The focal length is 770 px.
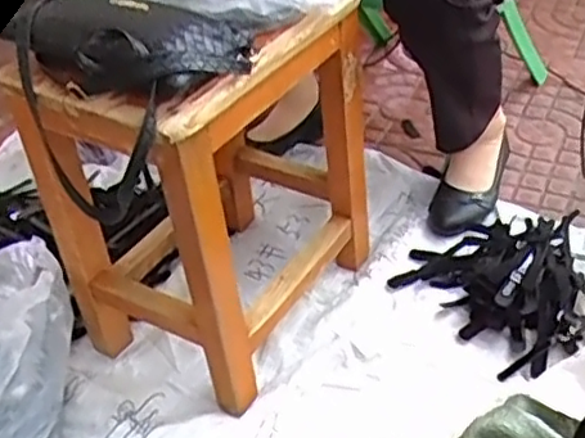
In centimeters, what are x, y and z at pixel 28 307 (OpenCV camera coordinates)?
(-27.5, 9.3, 81.1)

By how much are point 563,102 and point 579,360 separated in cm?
63.0

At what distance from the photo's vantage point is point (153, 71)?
0.644m

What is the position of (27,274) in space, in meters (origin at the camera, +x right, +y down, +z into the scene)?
(-0.310, 0.065, 0.911)

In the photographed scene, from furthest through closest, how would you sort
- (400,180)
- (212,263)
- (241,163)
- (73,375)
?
(400,180) → (241,163) → (73,375) → (212,263)

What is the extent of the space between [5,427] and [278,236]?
1.551 ft

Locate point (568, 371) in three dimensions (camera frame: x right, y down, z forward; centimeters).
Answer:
(29.6, 16.4, 80.8)

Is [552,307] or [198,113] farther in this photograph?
[552,307]

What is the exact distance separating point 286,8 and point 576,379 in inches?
19.08

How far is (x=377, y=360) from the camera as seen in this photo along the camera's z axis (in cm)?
88.6

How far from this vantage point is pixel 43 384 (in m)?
0.796

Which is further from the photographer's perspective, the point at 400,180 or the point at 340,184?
the point at 400,180

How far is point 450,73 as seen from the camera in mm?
927

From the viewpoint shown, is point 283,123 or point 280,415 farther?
point 283,123

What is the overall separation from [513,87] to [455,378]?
680 mm

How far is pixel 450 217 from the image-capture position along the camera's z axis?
3.521 ft

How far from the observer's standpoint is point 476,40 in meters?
0.878

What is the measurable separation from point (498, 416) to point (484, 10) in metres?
0.450

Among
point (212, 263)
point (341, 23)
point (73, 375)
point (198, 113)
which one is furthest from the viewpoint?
point (73, 375)

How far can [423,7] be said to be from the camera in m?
0.854

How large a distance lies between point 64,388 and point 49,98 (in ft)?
1.134

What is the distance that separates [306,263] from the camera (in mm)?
924

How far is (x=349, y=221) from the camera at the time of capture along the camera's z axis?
978mm
